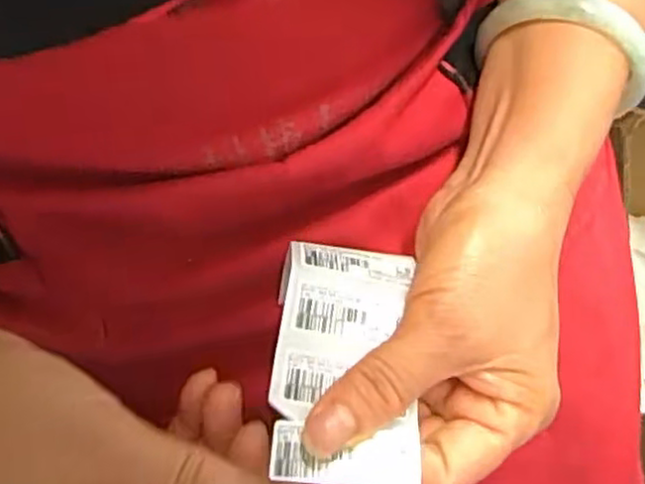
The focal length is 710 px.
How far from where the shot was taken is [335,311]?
256 millimetres

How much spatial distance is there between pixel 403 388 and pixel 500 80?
0.427 ft

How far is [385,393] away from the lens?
8.92 inches

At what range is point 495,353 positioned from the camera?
23.4 cm

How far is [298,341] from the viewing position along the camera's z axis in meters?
0.250

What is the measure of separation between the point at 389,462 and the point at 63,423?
10.4 centimetres

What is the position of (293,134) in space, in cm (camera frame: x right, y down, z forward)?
(-1.1, -4.1, 27.4)

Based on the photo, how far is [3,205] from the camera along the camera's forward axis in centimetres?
26.0

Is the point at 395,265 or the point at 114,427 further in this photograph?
the point at 395,265

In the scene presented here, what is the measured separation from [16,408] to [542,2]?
0.233 m

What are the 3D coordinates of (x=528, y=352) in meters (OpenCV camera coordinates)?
(0.069, 0.037, 0.236)

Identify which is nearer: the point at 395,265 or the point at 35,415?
the point at 35,415

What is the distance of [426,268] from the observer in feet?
0.782

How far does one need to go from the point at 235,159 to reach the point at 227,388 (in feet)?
0.276

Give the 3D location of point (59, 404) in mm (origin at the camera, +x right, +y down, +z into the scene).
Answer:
(-83, 52, 227)

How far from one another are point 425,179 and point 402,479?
0.139 meters

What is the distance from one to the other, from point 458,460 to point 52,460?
12.9cm

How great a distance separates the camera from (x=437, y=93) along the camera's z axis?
0.997 feet

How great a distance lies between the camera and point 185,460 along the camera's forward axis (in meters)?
0.225

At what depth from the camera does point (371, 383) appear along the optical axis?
228 mm
